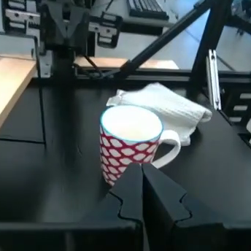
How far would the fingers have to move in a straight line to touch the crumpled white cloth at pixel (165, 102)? ~0.394 m
